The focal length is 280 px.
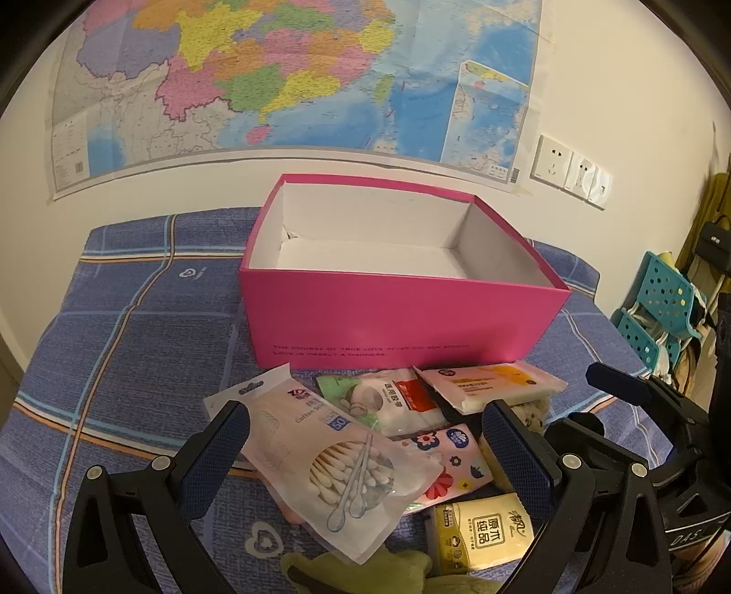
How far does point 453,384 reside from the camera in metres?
0.219

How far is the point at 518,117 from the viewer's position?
32.1 centimetres

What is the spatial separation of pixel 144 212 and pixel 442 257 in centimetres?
52.2

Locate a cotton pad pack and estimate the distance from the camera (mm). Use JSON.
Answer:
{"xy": [392, 403], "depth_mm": 217}

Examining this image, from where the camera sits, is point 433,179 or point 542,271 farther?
point 433,179

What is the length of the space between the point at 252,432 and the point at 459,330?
7.15 inches

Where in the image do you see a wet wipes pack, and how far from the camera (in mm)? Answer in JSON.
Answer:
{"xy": [493, 386], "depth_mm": 215}

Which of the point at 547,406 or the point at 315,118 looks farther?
the point at 315,118

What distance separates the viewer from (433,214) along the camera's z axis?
401mm

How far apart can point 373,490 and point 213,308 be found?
25.4 centimetres

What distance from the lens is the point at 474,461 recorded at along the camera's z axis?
0.169 metres

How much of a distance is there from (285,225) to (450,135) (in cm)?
28.7

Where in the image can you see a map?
(293, 73)

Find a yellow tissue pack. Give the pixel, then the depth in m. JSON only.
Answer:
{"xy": [484, 534], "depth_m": 0.127}

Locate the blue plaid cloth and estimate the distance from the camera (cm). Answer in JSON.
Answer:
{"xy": [136, 329], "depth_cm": 23.8}

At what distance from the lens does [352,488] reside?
13.6cm

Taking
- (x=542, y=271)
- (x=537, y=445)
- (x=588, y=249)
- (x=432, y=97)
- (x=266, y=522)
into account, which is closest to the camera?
(x=537, y=445)

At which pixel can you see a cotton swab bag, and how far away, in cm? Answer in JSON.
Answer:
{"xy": [338, 462], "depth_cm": 15.1}

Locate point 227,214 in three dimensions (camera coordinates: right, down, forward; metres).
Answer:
(-0.211, -0.160, 0.368)

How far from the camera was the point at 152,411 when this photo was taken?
179mm

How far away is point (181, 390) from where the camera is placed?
20.2 centimetres

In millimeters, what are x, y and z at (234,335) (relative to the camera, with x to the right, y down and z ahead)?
(-133, 16, 261)

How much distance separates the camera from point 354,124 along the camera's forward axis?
32.9cm
